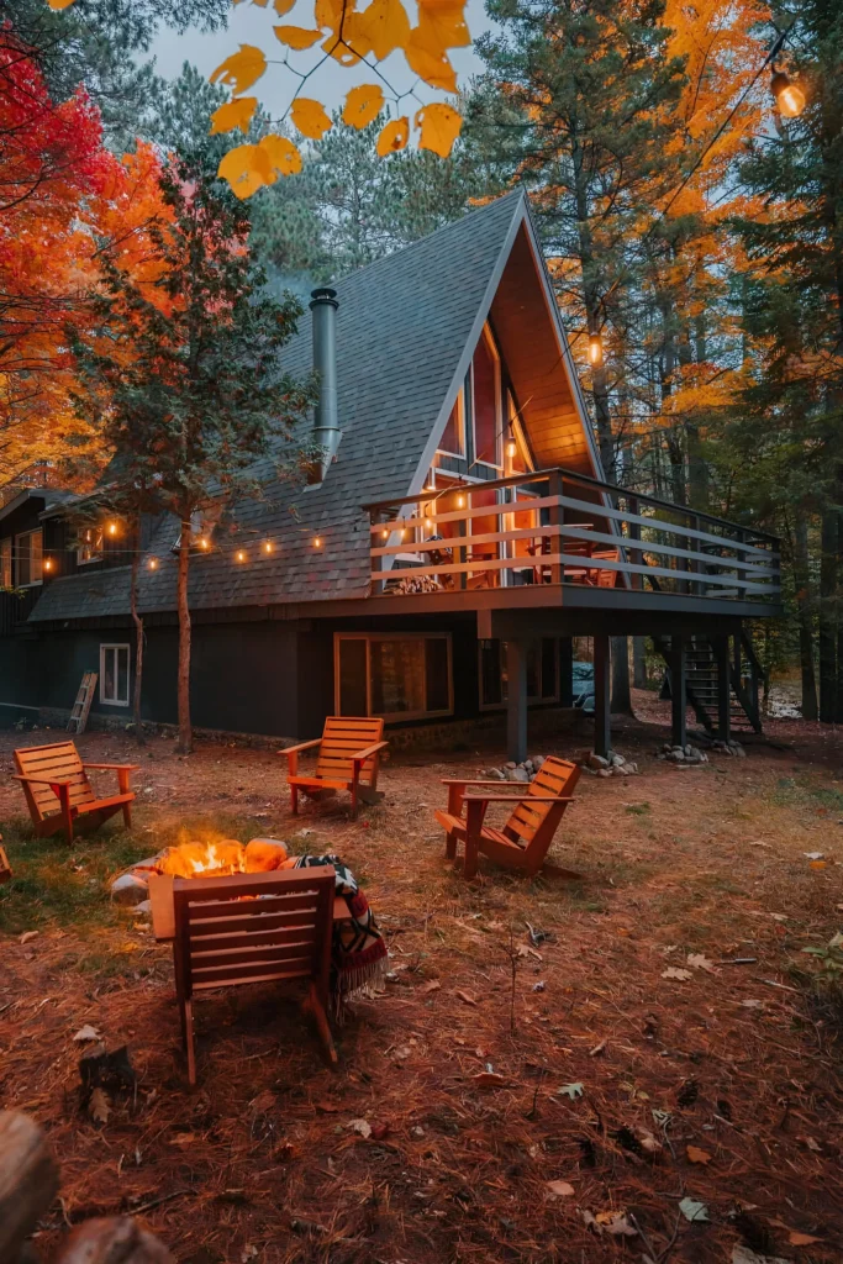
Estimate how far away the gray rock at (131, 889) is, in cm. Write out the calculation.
Endpoints: (110, 889), (147, 889)
Physical size ≈ 28.2 cm
Size in the image = 147 - 110 = 37 px
Focal length ≈ 670 px
Distance from the camera = focal length · physical size / size in the image = 670 · 28.2 / 37 = 510.6 cm
